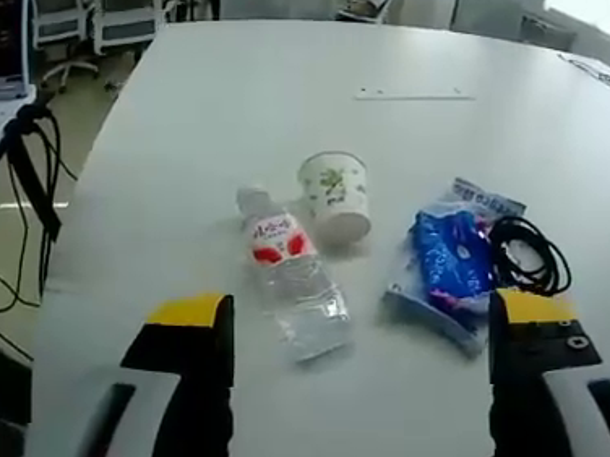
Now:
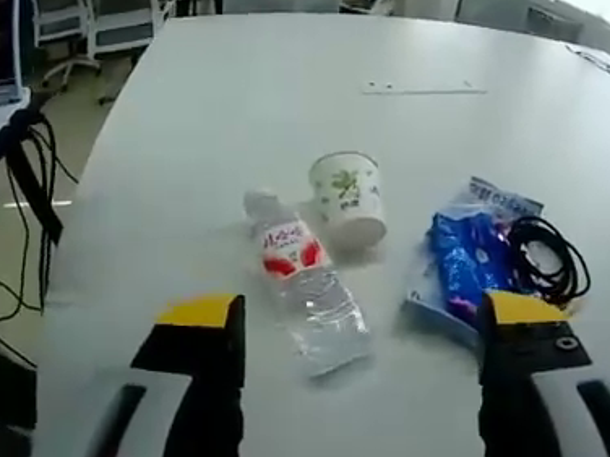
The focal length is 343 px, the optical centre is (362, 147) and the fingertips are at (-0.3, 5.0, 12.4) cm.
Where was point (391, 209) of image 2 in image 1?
[377, 207]
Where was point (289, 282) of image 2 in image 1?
[276, 271]
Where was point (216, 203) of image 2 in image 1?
[210, 200]
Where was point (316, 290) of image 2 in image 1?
[301, 277]
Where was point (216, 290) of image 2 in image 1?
[206, 288]
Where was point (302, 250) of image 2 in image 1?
[289, 240]
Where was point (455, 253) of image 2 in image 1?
[436, 249]
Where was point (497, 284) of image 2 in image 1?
[478, 279]
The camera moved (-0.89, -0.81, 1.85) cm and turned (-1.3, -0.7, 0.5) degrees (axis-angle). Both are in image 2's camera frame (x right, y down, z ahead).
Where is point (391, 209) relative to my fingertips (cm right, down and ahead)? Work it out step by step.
In image 1: (377, 207)
Lens distortion: small
Without the rotation = (377, 207) rotated by (1.3, 0.7, -0.5) degrees = (382, 199)
Disparity in y = 199 − 209 = -10 px
Pixels from centre = 199 − 147 = 52 px
Depth = (focal length × move down − pixels from centre × move ahead) / disparity = (343 × (-0.81) − 52 × 1.85) / (-10) = (-277.83 − 96.2) / (-10) = -374.03 / (-10) = 37.4 cm
Right of the camera ≈ 3.3 cm
Down from the camera ≈ 6.9 cm
Offset = (right, down, depth) − fingertips = (3.3, 6.9, 37.4) − (-0.3, 5.0, 12.4) = (3.6, 1.9, 25.0) cm
Between the fingers? no
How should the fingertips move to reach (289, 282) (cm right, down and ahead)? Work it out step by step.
In image 1: (276, 271)
Lens distortion: too large to triangulate
Estimated depth ≈ 23.2 cm
Right of the camera ≈ -5.3 cm
Down from the camera ≈ 9.9 cm
Offset = (right, down, depth) − fingertips = (-5.3, 9.9, 23.2) − (-0.3, 5.0, 12.4) = (-5.0, 4.9, 10.8) cm
Between the fingers? no
